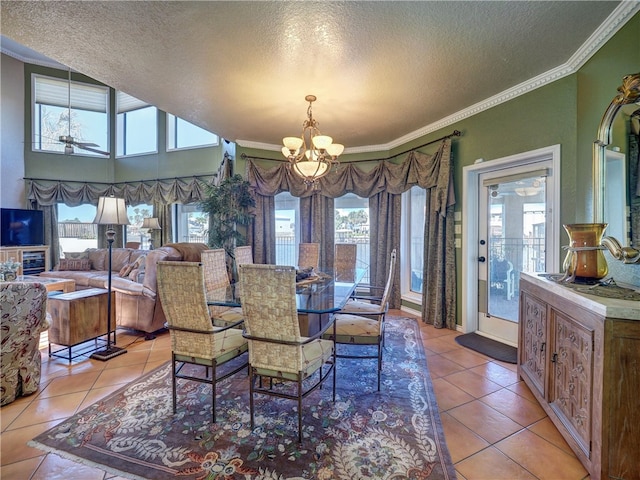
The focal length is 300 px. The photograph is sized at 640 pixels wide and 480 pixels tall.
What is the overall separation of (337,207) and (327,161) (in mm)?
2155

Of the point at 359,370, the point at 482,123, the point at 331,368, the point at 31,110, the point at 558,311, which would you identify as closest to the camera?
the point at 558,311

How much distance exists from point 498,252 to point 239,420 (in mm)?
3145

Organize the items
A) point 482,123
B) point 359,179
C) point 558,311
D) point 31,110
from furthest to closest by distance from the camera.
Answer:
point 31,110 > point 359,179 > point 482,123 > point 558,311

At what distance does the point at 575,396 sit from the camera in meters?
1.62

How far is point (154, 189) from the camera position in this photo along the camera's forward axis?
6801 millimetres

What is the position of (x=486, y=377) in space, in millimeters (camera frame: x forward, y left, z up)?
(2557, -1429, -1180)

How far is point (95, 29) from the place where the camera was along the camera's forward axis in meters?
2.10

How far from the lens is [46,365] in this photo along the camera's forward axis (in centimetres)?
279

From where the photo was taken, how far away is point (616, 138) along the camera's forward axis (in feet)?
6.40

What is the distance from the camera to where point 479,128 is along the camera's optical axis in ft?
11.2

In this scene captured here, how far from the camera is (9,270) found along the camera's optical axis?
3.30 m

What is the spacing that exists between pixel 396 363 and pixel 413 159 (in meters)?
2.73

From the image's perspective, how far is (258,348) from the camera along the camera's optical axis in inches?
74.4

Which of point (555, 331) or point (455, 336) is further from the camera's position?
point (455, 336)

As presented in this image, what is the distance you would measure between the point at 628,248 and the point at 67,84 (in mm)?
9955

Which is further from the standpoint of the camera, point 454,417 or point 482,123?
point 482,123

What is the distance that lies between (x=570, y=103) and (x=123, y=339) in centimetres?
512

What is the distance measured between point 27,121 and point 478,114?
8983mm

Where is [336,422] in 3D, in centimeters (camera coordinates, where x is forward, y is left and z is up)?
(194, -11, -119)

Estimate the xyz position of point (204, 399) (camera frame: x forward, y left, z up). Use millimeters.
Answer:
(2219, 860, -1188)

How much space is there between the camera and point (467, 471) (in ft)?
5.06
